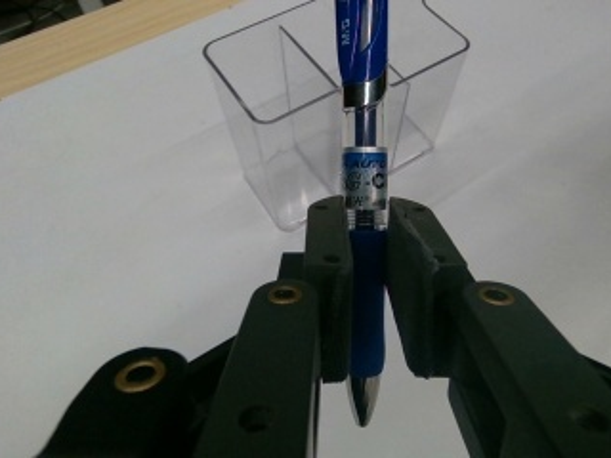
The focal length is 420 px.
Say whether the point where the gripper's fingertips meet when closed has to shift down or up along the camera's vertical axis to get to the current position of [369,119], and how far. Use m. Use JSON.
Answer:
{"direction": "up", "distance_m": 0.029}

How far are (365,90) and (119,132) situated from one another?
0.882ft

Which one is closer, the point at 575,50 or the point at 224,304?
the point at 224,304

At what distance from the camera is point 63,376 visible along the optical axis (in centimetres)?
23.6

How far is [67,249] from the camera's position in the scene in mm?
274

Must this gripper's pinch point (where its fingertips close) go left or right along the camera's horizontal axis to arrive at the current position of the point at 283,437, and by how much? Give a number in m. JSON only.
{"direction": "left", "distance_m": 0.021}

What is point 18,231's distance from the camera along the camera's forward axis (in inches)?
11.11

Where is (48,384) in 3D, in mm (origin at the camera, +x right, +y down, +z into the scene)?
(-139, 85, 235)

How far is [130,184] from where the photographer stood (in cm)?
29.4

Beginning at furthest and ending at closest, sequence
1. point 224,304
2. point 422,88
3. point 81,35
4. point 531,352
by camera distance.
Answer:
1. point 81,35
2. point 224,304
3. point 422,88
4. point 531,352

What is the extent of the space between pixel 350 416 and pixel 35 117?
31.3 centimetres

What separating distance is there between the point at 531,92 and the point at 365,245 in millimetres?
283

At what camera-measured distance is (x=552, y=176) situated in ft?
0.90

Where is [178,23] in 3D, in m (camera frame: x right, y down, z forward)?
(-0.118, -0.192, 0.397)

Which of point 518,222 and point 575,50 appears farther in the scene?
point 575,50

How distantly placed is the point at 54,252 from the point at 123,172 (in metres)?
0.07

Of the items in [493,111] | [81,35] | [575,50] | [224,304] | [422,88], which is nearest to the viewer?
[422,88]

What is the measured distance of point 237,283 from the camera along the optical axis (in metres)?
0.25

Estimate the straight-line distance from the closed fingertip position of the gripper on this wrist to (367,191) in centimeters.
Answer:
1.4

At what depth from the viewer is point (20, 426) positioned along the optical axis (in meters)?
0.23

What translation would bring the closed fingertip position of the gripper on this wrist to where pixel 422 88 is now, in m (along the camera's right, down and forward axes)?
(0.045, -0.078, 0.109)

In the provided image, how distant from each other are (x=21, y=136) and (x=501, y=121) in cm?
35.5

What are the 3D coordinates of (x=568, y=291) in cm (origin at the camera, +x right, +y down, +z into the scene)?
(15.8, 3.7, 23.6)

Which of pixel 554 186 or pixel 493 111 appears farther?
pixel 493 111

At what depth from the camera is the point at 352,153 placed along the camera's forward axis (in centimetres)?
10.2

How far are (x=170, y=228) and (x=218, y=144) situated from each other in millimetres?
72

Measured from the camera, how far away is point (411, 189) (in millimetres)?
276
